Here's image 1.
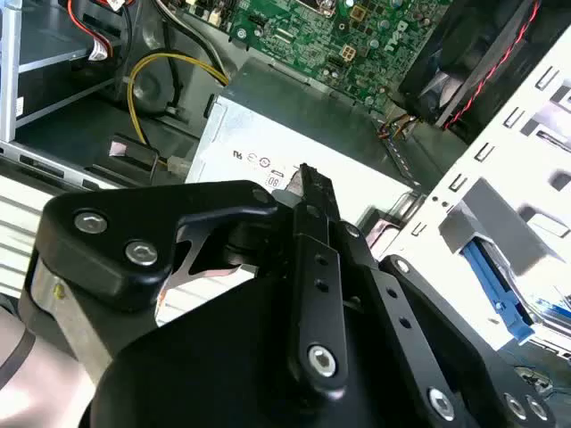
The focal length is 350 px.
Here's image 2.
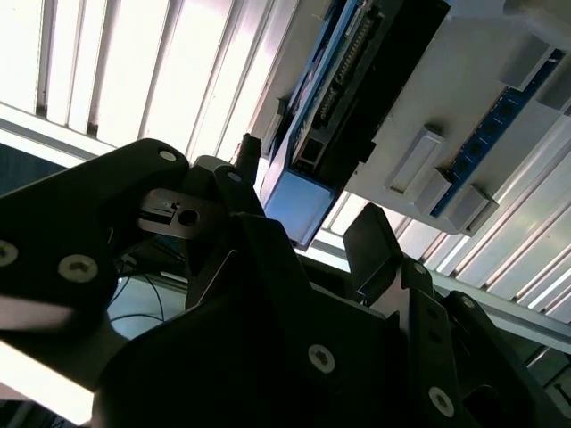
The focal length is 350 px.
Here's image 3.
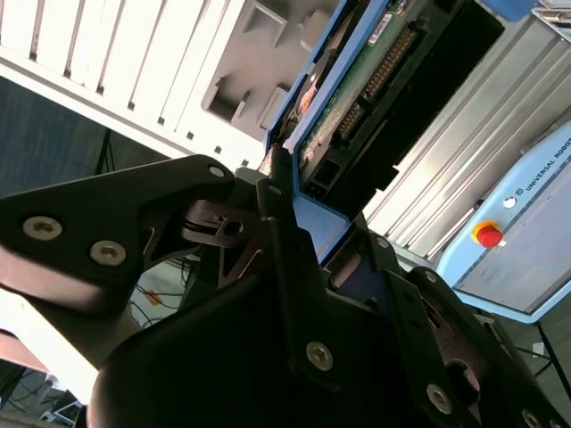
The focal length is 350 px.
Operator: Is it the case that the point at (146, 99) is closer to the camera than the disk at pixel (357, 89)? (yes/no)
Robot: no
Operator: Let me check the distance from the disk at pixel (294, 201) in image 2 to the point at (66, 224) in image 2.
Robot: The direct distance between the disk at pixel (294, 201) in image 2 and the point at (66, 224) in image 2 works out to 8.0 centimetres.
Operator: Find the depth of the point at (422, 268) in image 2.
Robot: The camera is separated from the point at (422, 268) in image 2 by 12.0 centimetres.
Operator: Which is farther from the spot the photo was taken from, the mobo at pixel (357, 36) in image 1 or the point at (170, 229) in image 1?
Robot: Of the mobo at pixel (357, 36) in image 1 and the point at (170, 229) in image 1, the camera is farther from the mobo at pixel (357, 36) in image 1.
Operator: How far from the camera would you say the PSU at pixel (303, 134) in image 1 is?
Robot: Seen from the camera, the PSU at pixel (303, 134) in image 1 lies at a depth of 21.1 centimetres.
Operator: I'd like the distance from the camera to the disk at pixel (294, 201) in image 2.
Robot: The scene depth at the disk at pixel (294, 201) in image 2 is 13.4 centimetres.
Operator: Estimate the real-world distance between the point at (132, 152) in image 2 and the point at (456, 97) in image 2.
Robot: Measured point to point, the point at (132, 152) in image 2 and the point at (456, 97) in image 2 are 24.0 centimetres apart.
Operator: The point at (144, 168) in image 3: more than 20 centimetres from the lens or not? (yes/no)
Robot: no
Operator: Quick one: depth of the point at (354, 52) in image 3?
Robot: The camera is separated from the point at (354, 52) in image 3 by 13.6 centimetres.
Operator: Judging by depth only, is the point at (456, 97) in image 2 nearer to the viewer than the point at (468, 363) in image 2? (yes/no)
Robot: no
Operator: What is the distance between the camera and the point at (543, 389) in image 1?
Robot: The distance from the camera to the point at (543, 389) in image 1 is 188.7 centimetres.
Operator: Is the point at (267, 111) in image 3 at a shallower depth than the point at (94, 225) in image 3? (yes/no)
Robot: no
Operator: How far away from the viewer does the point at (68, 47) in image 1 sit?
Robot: The point at (68, 47) in image 1 sits 25.0 centimetres from the camera.
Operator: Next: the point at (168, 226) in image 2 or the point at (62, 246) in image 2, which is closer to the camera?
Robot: Looking at the point at (168, 226) in image 2 and the point at (62, 246) in image 2, what sits nearer the lens is the point at (62, 246) in image 2.
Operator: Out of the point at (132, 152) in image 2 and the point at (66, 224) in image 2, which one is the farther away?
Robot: Between the point at (132, 152) in image 2 and the point at (66, 224) in image 2, the greater distance from the camera belongs to the point at (132, 152) in image 2.
